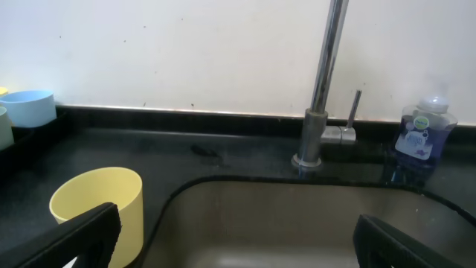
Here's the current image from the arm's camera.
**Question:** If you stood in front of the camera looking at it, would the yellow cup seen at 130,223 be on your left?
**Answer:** no

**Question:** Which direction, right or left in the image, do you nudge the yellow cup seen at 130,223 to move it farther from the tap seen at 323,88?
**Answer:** left

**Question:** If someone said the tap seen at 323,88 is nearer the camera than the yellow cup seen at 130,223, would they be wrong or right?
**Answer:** wrong

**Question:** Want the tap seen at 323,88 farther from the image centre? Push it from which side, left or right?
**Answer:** left

